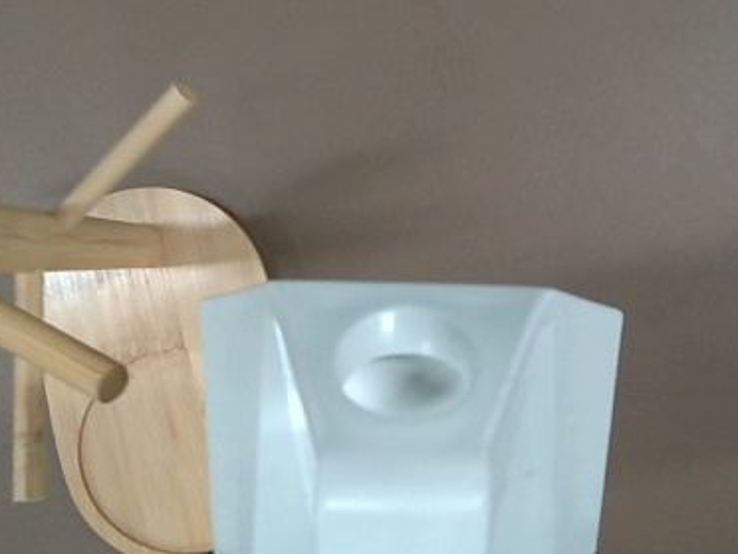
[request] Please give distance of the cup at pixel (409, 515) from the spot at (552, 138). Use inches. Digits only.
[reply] 15.0
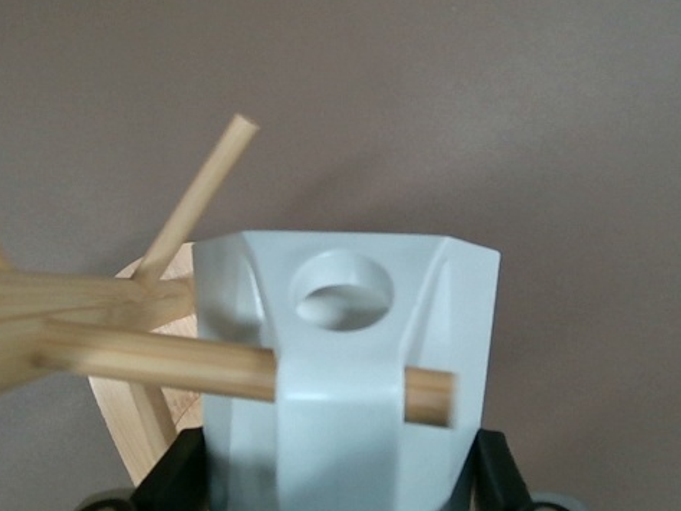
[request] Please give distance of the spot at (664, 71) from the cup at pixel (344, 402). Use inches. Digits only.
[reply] 17.5
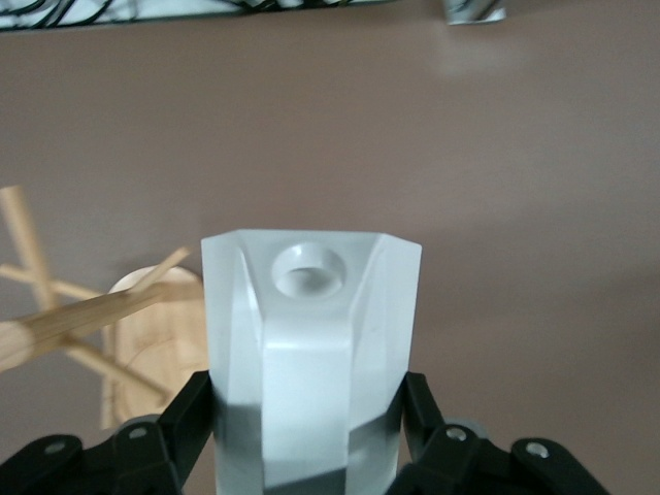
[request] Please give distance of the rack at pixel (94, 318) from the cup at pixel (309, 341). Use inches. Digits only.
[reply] 9.8
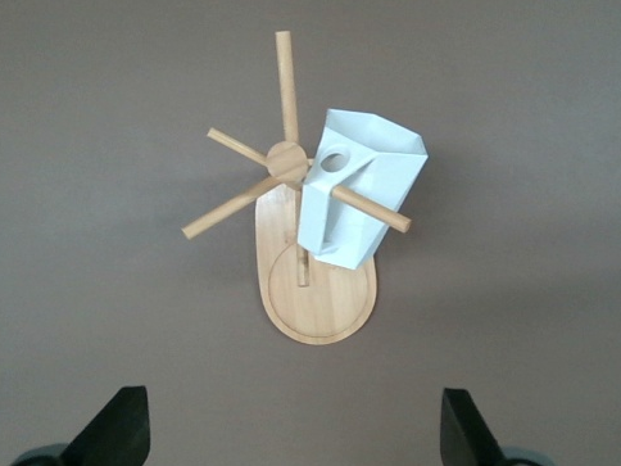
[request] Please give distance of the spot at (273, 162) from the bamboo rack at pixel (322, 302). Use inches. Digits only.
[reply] 12.4
